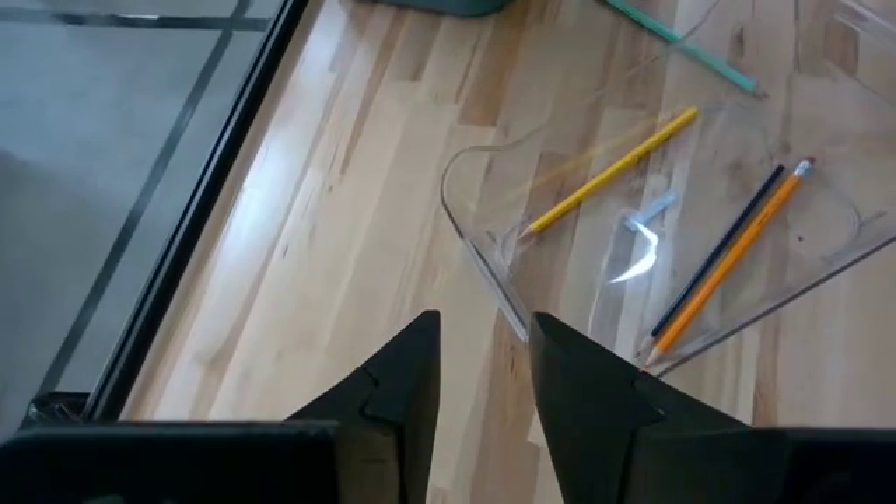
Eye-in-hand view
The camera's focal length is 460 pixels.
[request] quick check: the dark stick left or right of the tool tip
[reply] right
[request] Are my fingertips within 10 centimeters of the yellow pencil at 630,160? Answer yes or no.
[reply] No.
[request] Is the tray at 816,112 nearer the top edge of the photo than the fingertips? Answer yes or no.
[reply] Yes.
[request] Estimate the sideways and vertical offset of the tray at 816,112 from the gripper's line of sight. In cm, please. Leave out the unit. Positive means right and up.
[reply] [26.6, 4.2]
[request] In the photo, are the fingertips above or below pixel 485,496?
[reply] Above.
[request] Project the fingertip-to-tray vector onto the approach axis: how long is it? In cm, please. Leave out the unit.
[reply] 26.1
